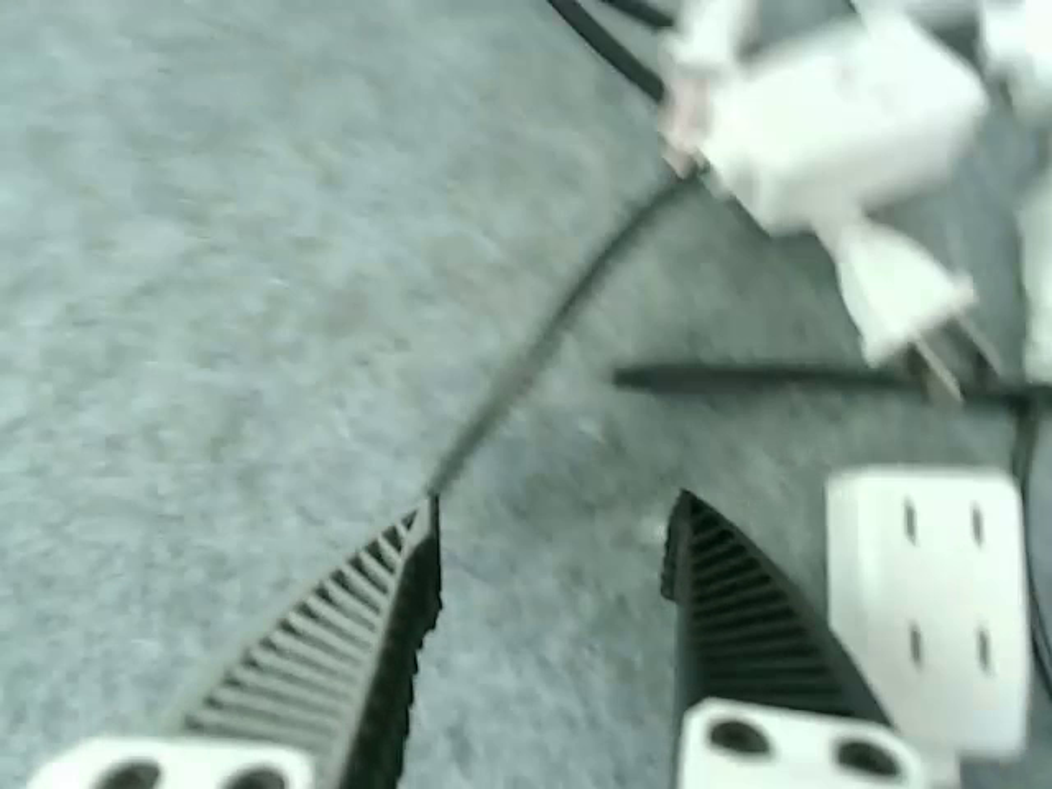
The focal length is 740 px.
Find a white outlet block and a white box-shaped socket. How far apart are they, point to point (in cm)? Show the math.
White outlet block: pixel (926, 541), depth ≈ 13.6 cm
White box-shaped socket: pixel (852, 115), depth ≈ 14.6 cm
Gap in the image plane ≈ 8.2 cm
Depth gap = 14.6 − 13.6 = 1.0 cm
Distance = √(gap in the image plane² + depth gap²) = √(8.2² + 1.0²) = 8.3 cm
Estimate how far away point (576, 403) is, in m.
0.168
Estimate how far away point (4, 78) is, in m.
0.201
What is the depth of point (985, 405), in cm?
16.0
